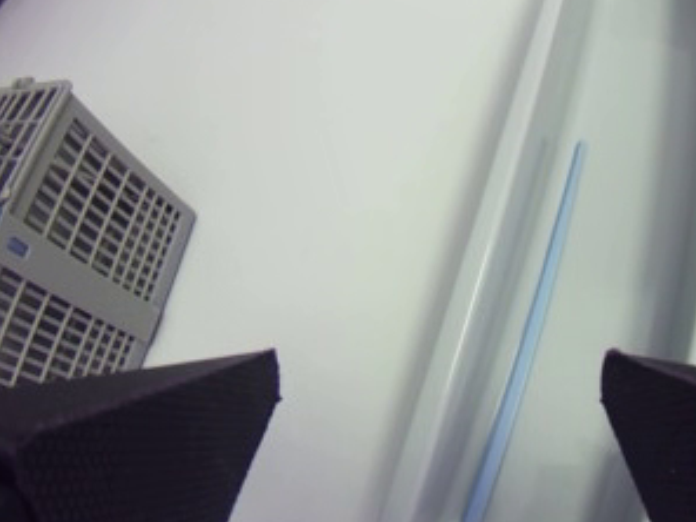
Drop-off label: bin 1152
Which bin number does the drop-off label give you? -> The label gives bin 1152.
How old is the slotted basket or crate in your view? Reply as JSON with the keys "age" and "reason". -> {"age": null, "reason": "A photo can't show how old it is."}
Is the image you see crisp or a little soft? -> It is a little soft, with fine details slightly blurred.
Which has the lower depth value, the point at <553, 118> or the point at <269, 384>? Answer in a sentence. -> When the point at <553, 118> and the point at <269, 384> are compared by distance to the camera, the closer is the point at <269, 384>.
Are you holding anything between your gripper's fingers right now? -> No, the dark fingers are apart and nothing is gripped between them.
